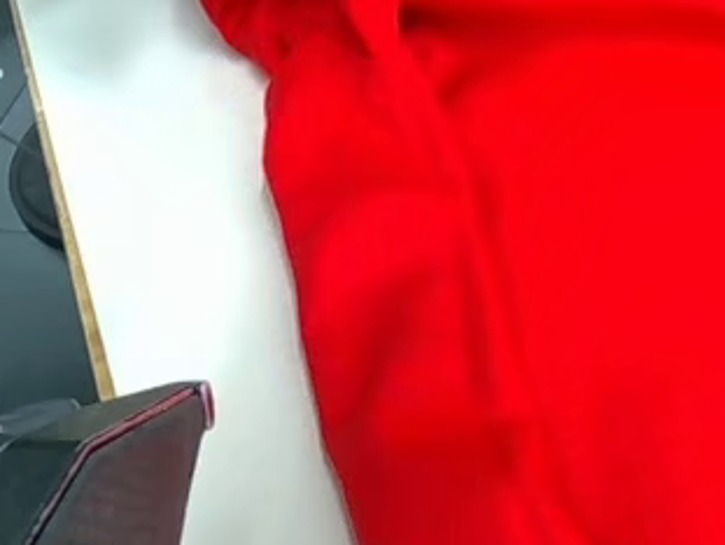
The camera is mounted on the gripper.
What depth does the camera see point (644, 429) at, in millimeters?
199 millimeters
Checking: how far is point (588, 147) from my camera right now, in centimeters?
25.6 centimeters
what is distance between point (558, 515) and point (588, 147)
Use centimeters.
11.1 centimeters
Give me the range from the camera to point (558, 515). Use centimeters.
19.0 centimeters
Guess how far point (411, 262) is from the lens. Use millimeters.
244 millimeters
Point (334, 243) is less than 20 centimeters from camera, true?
nope
